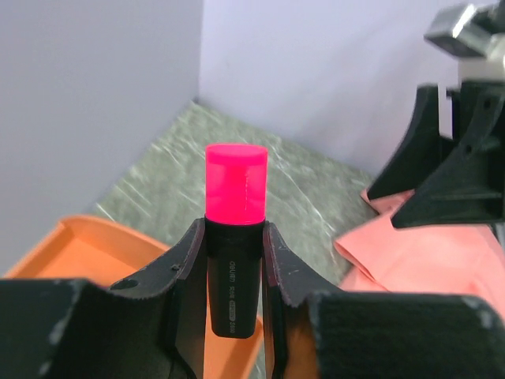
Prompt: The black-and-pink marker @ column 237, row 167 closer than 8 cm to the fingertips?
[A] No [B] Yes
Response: B

